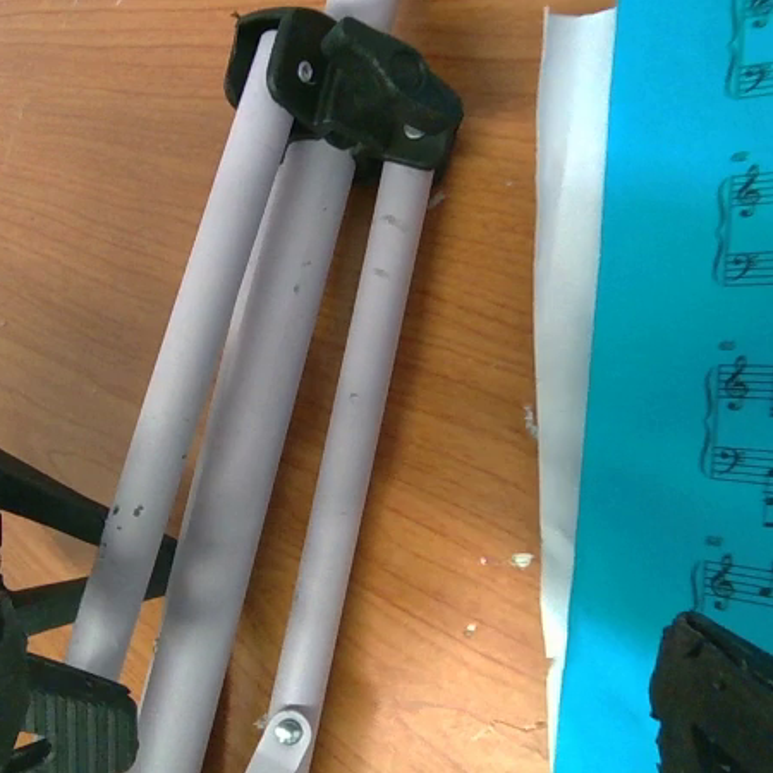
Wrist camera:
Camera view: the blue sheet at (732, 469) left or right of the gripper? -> Right.
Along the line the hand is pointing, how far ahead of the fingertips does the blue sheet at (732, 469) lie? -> ~4.4cm.
